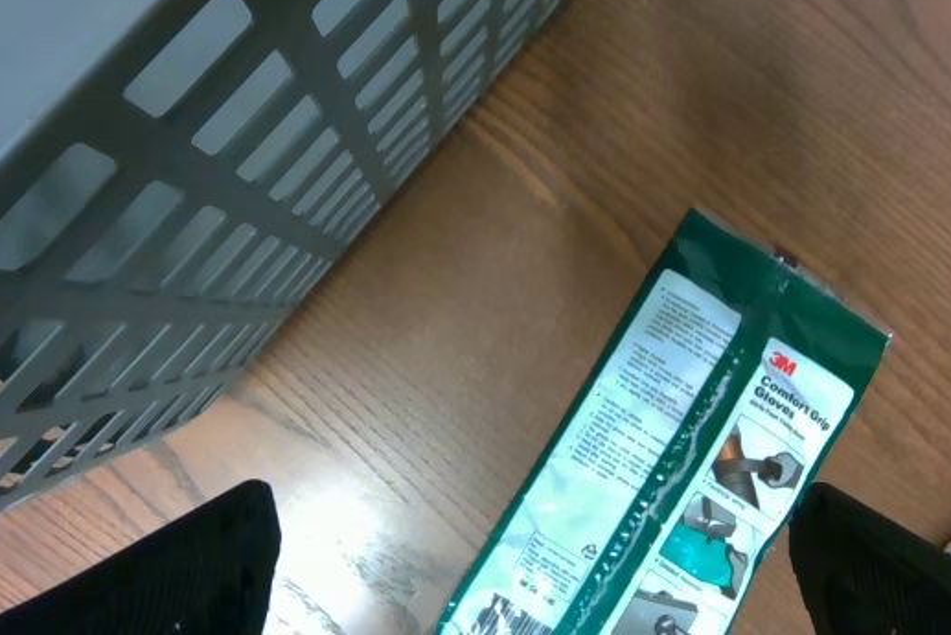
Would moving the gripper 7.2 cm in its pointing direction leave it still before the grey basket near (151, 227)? No
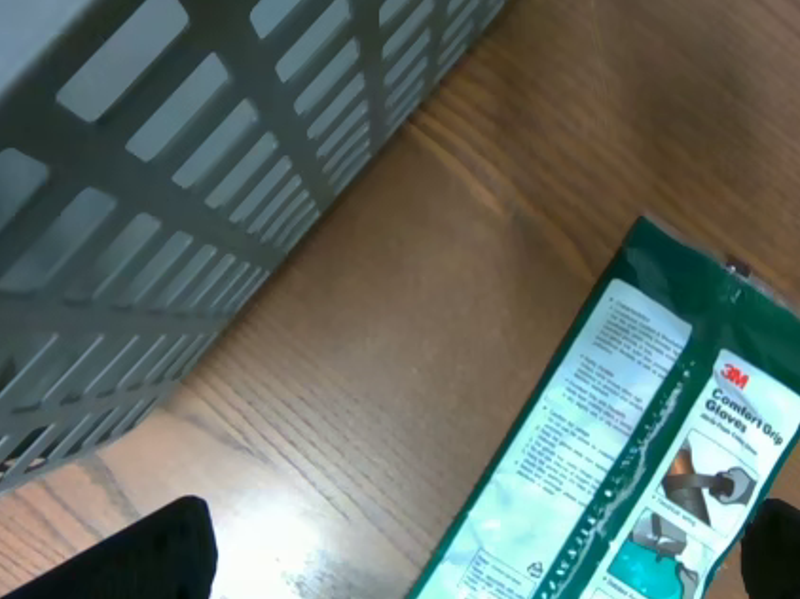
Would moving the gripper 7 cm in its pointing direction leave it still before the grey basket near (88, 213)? No
